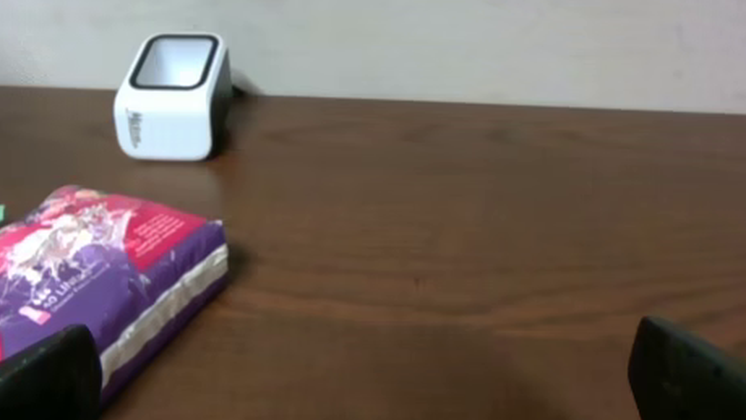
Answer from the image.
Prompt: Robot, how far are your fingertips from the pink-and-purple packet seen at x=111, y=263? [centimetres]
Response: 22.0cm.

